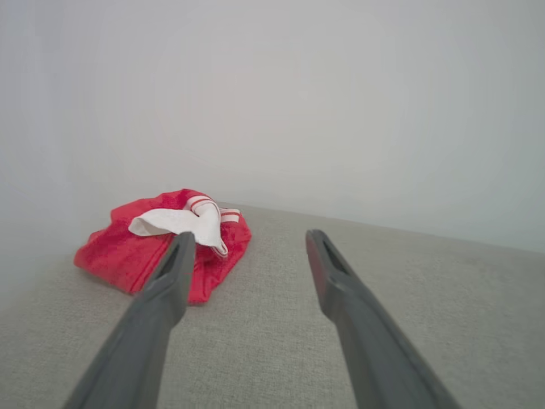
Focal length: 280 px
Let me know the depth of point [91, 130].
I'd say 22.4in.

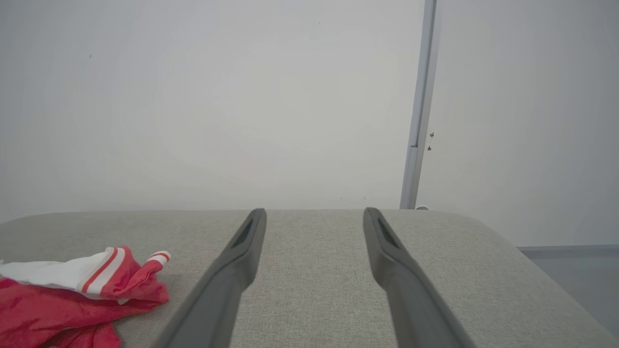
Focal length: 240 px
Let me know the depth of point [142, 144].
I'd say 23.9in.

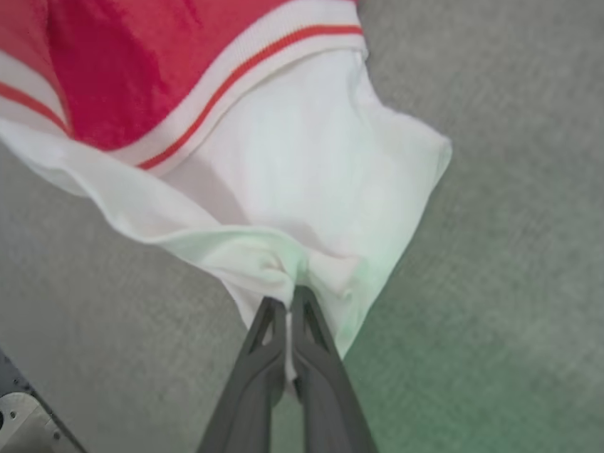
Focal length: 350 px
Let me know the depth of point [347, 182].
I'd say 4.6in.

